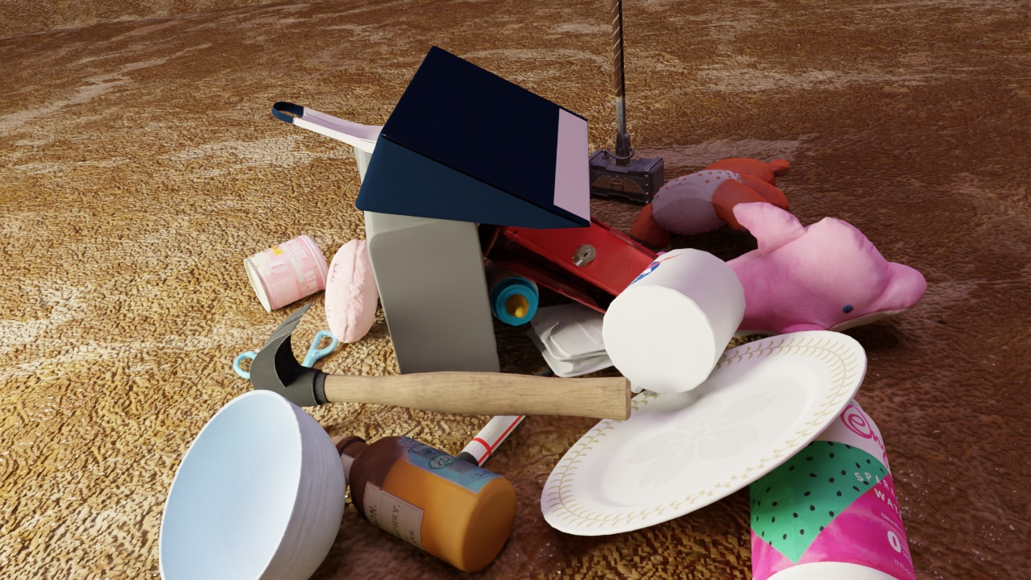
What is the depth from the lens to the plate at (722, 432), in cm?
51.6
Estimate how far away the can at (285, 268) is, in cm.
84.3
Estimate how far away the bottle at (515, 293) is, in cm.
71.9
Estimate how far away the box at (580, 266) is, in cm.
71.8
